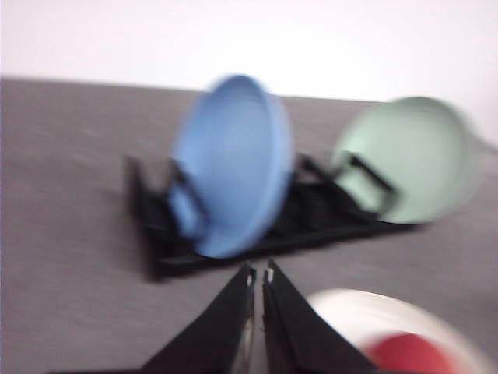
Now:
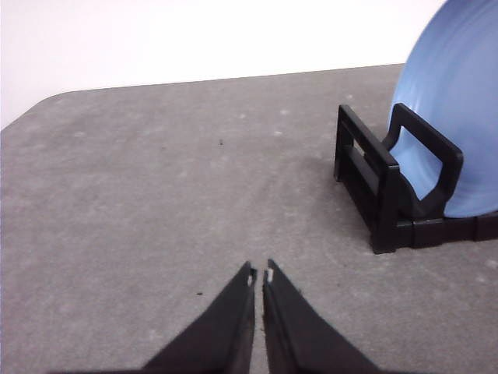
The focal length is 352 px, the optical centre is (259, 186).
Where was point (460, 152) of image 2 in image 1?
[208, 211]
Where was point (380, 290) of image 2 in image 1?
[146, 317]
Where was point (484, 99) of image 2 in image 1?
[236, 163]
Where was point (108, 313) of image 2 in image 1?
out of view
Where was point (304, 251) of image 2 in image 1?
[88, 289]
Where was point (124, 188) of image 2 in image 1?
out of view
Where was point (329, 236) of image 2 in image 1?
[113, 272]
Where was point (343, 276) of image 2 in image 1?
[119, 309]
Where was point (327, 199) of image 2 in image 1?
[118, 235]
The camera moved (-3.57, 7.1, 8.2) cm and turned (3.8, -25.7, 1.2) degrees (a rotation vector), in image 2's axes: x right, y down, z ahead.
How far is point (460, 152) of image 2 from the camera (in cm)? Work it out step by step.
Same point in image 1: (208, 211)
Lens distortion: small
Corrected for the turn = (208, 211) rotated by (-3.8, 25.7, -1.2) degrees = (371, 236)
Shift in x = 371 - 460 = -89 px
Pixels from centre = 371 - 259 = 112 px
Depth = (focal length * move right - pixels from centre * move ahead) / shift = (352 * (-3.57) - 112 * 8.2) / (-89) = (-1256.64 - 918.4) / (-89) = -2175.04 / (-89) = 24.4 cm
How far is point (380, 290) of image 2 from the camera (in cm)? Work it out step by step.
Same point in image 1: (146, 317)
Lens distortion: small
Corrected for the turn = (146, 317) rotated by (-3.8, 25.7, -1.2) degrees = (310, 340)
Shift in x = 310 - 380 = -70 px
Pixels from centre = 310 - 259 = 51 px
Depth = (focal length * move right - pixels from centre * move ahead) / shift = (352 * (-3.57) - 51 * 8.2) / (-70) = (-1256.64 - 418.2) / (-70) = -1674.84 / (-70) = 23.9 cm
